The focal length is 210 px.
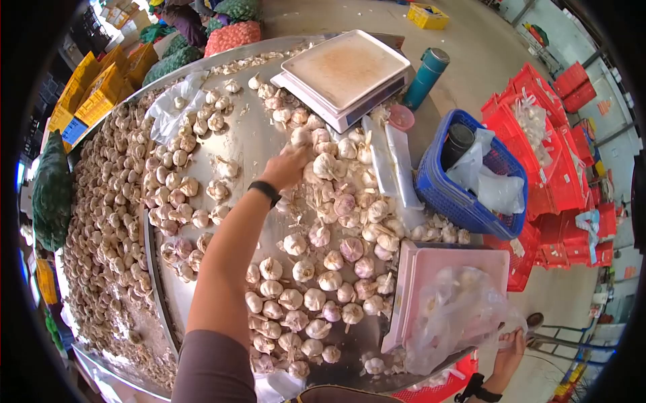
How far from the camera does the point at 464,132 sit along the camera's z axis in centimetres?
38.6

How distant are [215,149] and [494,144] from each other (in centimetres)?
81.2

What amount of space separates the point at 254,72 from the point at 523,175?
0.973 meters

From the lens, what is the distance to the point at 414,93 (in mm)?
566

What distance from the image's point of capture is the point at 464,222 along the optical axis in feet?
1.610

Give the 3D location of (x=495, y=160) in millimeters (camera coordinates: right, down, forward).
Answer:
(484, -126, 473)

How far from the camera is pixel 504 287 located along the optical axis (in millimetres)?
389

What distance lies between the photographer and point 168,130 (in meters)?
0.474

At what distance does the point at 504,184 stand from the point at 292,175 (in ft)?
1.714

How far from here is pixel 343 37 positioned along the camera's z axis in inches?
20.43

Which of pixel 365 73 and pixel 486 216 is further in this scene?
pixel 365 73

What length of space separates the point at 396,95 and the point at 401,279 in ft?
1.943

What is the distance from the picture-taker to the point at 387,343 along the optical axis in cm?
42.3

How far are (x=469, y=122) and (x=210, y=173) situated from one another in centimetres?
72.7

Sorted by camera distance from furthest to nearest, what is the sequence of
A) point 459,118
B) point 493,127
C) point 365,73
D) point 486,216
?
point 493,127 → point 365,73 → point 459,118 → point 486,216

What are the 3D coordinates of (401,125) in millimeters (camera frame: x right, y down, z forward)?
(213, -249, 608)

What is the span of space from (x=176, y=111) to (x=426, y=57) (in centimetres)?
83.9

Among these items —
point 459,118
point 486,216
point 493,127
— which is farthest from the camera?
point 493,127

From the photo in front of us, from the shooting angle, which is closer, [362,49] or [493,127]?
[362,49]

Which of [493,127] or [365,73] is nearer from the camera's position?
[365,73]

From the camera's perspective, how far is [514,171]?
0.448 meters

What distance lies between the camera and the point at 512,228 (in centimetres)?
40.5

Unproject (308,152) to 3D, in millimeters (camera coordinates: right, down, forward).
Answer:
(-68, -132, 532)
